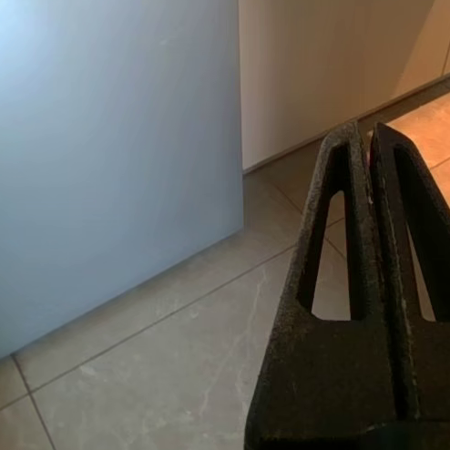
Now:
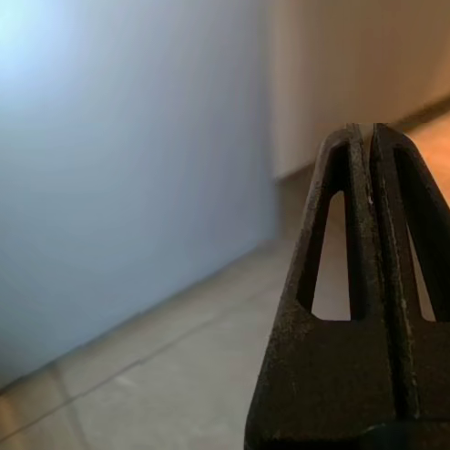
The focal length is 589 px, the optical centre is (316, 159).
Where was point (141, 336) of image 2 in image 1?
[106, 327]
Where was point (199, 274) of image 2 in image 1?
[165, 265]
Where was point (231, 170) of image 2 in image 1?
[198, 161]
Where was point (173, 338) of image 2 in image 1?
[138, 328]
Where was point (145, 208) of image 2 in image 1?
[110, 197]
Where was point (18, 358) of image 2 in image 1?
out of view
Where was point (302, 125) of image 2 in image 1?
[270, 117]
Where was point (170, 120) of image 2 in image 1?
[136, 109]
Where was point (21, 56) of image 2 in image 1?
out of view
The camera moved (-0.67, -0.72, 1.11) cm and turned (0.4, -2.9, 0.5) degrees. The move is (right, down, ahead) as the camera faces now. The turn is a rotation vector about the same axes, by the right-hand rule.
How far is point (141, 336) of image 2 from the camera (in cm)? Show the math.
Match in image 1: (106, 327)
Lens distortion: small
Without the rotation = (106, 327) rotated by (-0.4, 2.9, -0.5) degrees = (140, 330)
Shift in y = 330 - 336 = -6 px, too small to triangulate
Depth ≈ 105.5 cm
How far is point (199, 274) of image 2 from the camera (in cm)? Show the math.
Match in image 1: (165, 265)
Lens distortion: small
Without the rotation = (165, 265) rotated by (-0.4, 2.9, -0.5) degrees = (197, 269)
Shift in y = 269 - 274 = -5 px, too small to triangulate
Depth ≈ 109.2 cm
